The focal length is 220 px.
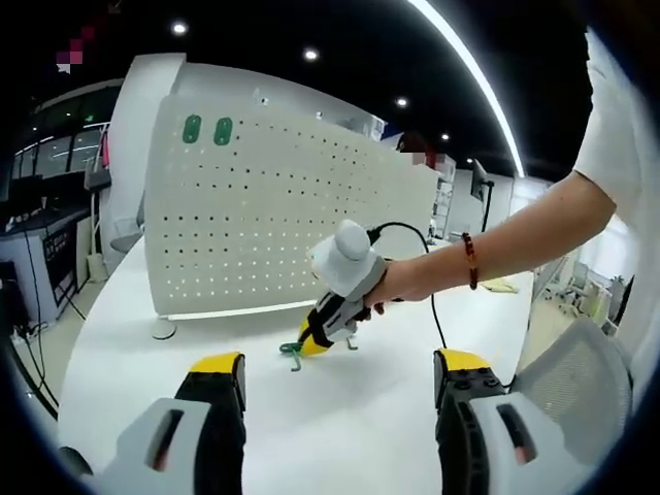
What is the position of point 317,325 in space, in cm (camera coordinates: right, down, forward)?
(-2.6, 10.2, 29.4)

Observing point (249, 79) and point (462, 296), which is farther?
point (249, 79)

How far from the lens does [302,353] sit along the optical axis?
29.1 cm

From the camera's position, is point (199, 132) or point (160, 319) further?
point (160, 319)

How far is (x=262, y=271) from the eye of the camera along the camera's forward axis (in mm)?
377

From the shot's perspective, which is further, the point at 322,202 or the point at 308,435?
the point at 322,202

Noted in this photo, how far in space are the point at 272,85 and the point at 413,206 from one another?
283.6 centimetres

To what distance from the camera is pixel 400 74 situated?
7.077 feet

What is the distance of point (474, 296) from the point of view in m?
0.64

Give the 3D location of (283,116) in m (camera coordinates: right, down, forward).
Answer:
(-0.088, -0.228, 0.305)

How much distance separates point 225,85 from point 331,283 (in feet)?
9.71

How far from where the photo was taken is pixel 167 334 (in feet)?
0.83

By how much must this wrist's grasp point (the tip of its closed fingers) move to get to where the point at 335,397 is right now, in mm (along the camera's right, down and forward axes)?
(2, 134, 109)

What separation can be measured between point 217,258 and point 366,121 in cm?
313.2

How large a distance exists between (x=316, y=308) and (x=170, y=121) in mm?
367

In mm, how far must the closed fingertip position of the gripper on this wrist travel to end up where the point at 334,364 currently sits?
208

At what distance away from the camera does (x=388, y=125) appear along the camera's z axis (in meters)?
3.54

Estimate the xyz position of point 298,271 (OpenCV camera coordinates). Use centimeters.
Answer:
(-7.3, 3.7, 42.2)

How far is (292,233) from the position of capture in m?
0.39

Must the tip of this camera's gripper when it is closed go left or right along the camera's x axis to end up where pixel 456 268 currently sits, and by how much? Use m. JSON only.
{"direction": "right", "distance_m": 0.135}

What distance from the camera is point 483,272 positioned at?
198 millimetres

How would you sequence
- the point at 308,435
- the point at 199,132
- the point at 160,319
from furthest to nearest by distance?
the point at 160,319 > the point at 199,132 > the point at 308,435

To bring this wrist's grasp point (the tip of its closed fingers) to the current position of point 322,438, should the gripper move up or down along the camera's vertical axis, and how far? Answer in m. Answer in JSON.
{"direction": "down", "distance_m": 0.149}

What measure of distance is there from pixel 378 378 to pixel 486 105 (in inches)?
152.06

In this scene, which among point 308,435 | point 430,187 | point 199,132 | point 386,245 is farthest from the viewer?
point 430,187

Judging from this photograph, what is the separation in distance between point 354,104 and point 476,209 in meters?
3.70

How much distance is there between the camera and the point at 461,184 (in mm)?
4668
